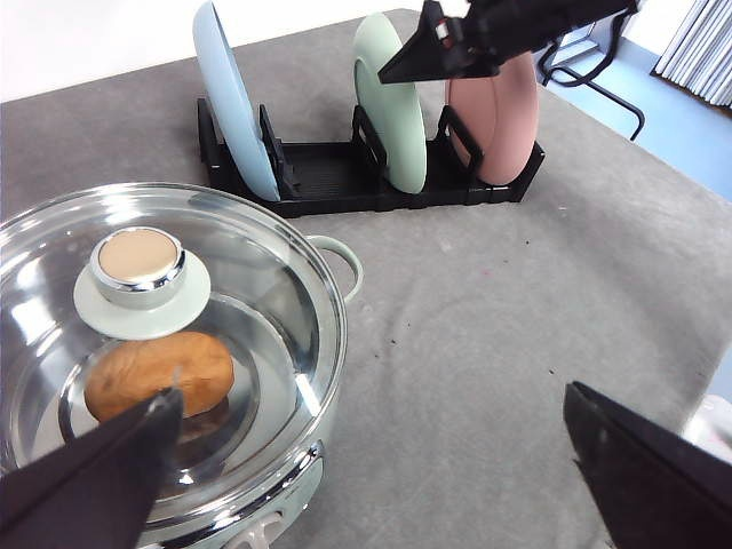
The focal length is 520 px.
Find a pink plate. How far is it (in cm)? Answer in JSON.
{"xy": [492, 114], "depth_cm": 58.9}
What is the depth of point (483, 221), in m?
0.674
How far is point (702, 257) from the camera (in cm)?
72.2
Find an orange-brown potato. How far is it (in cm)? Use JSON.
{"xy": [161, 375], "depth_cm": 33.8}
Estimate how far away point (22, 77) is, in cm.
63.3
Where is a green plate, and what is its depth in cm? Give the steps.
Position in the image: (389, 96)
Endpoints: (361, 21), (419, 192)
Span in pixels = √((419 - 361)² + (192 - 21)²) = 181 px
Real span ≈ 19.2 cm
Distance = focal length · real span / span in pixels = 520 · 19.2 / 181 = 55.2 cm
